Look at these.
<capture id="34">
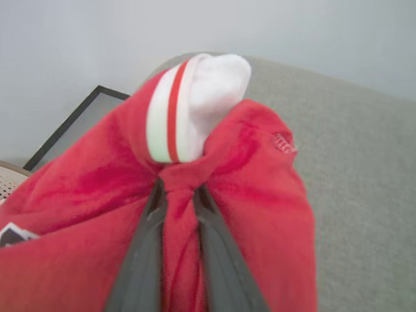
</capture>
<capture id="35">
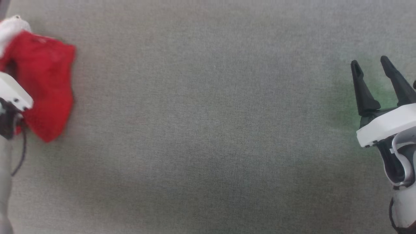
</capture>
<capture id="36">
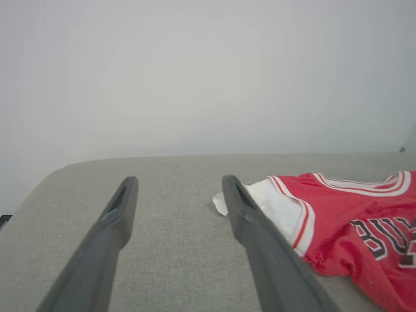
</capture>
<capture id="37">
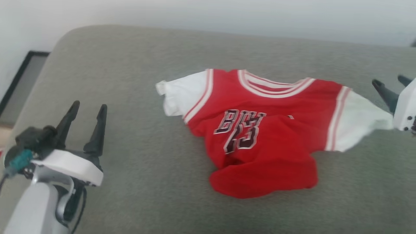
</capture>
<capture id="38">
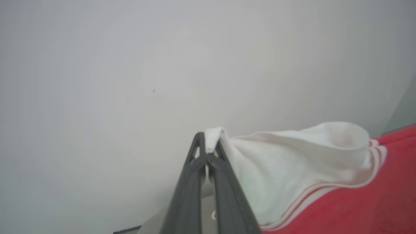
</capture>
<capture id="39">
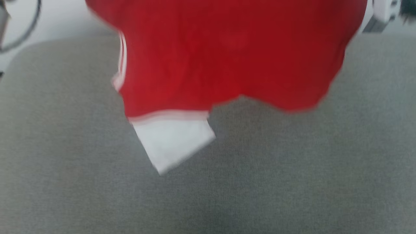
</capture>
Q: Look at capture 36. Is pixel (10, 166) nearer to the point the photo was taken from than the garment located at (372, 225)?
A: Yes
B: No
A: B
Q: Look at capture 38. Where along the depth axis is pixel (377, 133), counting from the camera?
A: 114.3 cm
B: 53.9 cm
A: B
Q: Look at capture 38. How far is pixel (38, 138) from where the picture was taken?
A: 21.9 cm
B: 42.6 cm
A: B
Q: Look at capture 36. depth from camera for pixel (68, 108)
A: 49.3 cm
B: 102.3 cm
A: A
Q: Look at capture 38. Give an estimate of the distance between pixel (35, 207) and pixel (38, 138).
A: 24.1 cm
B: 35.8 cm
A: B
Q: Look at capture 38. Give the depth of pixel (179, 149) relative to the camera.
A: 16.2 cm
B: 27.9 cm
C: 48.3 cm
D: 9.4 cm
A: C
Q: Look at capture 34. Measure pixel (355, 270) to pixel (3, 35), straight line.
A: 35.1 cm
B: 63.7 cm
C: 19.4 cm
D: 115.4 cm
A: B
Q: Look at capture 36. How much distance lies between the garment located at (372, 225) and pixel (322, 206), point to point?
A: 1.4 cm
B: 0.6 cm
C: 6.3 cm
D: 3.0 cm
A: C
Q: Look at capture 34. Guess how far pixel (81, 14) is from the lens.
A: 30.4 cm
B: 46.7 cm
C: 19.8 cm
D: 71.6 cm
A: B
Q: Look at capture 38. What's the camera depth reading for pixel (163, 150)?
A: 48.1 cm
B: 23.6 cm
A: A
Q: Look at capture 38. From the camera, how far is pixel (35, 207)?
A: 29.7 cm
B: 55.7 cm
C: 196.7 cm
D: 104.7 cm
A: B
